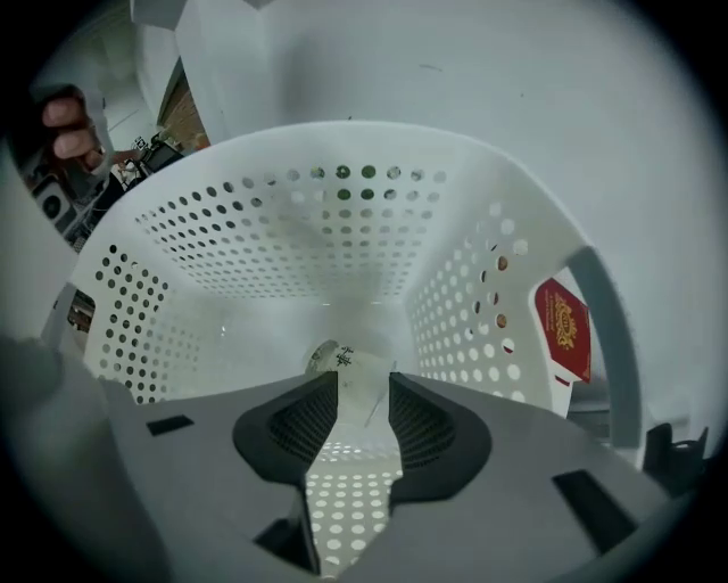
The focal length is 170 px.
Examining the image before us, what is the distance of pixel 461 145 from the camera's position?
0.252 feet

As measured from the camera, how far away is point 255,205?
0.105 meters

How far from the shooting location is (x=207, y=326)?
20.7cm

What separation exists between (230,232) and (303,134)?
0.103 metres

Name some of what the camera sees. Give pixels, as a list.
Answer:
- basket wall (464,302)
- cup (338,362)

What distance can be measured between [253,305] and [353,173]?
0.236 m

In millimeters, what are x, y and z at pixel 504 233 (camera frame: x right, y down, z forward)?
(81, -32, 81)

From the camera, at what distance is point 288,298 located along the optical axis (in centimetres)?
23.8

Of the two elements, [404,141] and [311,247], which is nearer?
[404,141]

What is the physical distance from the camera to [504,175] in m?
0.072

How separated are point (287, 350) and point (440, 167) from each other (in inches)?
10.93

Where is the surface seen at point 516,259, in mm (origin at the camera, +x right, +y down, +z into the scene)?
(82, -16, 74)

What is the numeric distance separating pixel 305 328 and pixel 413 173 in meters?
0.233

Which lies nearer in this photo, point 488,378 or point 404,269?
point 488,378

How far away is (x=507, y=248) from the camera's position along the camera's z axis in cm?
7.9

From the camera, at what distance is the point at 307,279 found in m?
0.198

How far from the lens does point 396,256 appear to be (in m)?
0.169

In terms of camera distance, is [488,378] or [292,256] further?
[292,256]
